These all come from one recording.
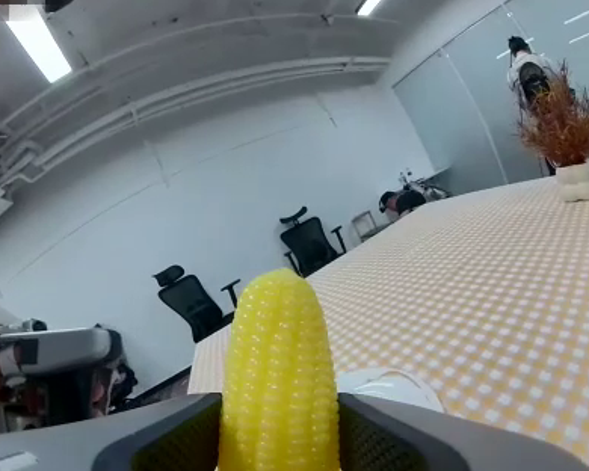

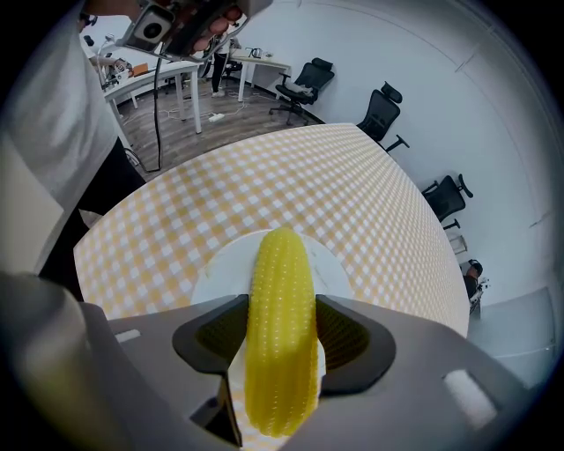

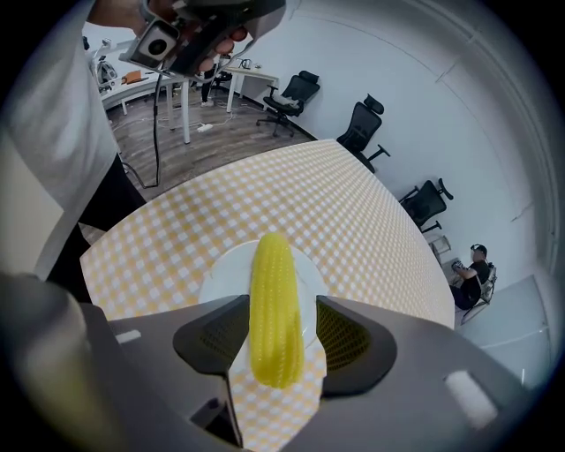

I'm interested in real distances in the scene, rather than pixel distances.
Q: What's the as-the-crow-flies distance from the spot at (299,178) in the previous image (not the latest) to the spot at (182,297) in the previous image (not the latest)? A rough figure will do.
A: approx. 0.2m
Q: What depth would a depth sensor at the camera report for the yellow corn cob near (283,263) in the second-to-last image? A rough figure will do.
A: approx. 0.1m
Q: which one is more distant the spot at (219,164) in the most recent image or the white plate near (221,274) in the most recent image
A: the spot at (219,164) in the most recent image
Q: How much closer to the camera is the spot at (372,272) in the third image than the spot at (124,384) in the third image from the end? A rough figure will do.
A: 1.1m
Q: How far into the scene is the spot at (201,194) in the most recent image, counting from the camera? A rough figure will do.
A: approx. 0.2m
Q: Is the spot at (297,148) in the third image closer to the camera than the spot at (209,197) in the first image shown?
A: yep
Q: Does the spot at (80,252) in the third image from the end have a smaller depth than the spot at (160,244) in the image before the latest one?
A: nope
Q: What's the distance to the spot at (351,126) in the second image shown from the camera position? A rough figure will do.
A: approx. 0.4m
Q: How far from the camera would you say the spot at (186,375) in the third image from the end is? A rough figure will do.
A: approx. 2.0m
